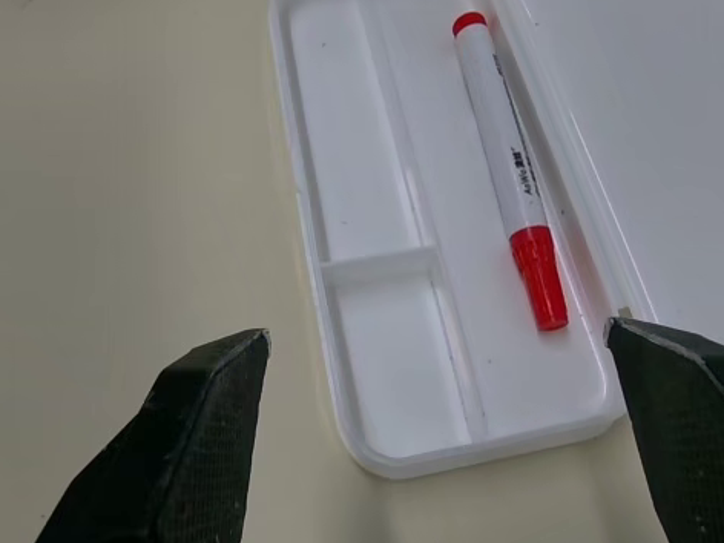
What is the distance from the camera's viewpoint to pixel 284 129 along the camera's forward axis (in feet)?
0.709

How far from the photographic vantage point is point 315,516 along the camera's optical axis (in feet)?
0.542

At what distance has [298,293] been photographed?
0.194 metres

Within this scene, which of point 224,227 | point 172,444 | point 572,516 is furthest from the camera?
point 224,227

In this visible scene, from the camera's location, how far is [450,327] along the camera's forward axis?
0.186m

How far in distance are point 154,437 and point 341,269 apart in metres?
0.126

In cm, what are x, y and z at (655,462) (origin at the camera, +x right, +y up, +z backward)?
(4.3, -2.8, -8.5)

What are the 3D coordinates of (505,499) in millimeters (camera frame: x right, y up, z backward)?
(40, -63, -164)

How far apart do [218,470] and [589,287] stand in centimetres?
14.4

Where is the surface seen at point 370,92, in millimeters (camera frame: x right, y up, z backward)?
(3, 67, -227)

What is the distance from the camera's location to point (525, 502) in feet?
0.538

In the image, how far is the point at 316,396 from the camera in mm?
180

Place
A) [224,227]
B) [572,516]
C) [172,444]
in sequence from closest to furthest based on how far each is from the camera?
[172,444] < [572,516] < [224,227]

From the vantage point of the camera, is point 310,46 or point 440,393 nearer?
point 440,393

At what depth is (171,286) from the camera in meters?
0.197

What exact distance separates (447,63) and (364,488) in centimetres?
15.7

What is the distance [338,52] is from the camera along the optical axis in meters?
0.234

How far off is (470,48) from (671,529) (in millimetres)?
185

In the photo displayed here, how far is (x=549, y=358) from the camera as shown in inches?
7.18

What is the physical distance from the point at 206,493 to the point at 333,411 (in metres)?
0.107

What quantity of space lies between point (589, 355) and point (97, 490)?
6.09 inches

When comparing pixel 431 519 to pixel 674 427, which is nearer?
pixel 674 427

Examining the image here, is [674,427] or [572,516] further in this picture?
[572,516]
